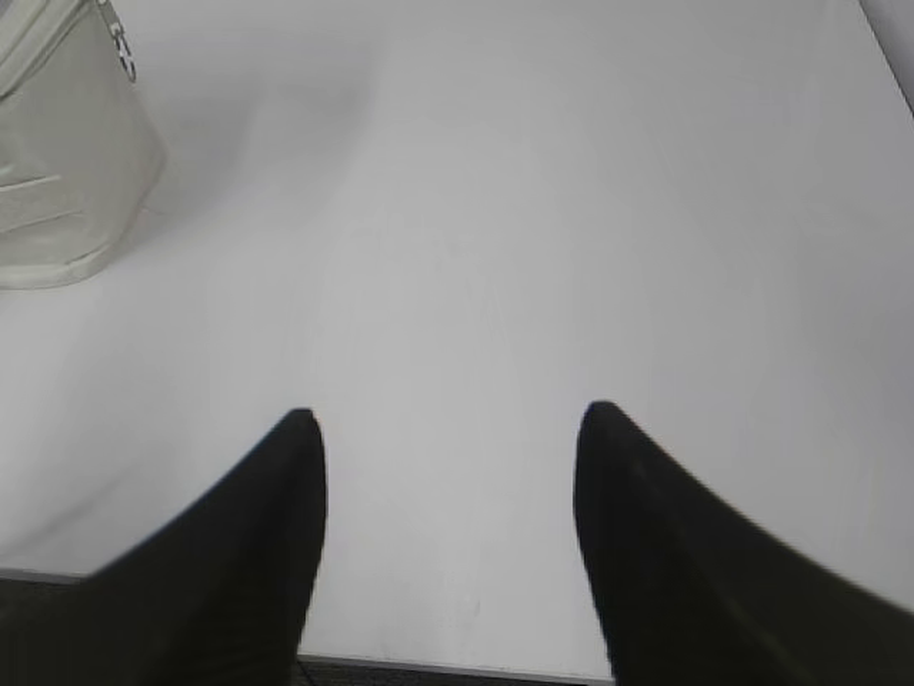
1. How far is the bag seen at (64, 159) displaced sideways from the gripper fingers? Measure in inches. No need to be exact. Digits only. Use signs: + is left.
7
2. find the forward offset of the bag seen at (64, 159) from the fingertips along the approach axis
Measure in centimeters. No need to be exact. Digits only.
25
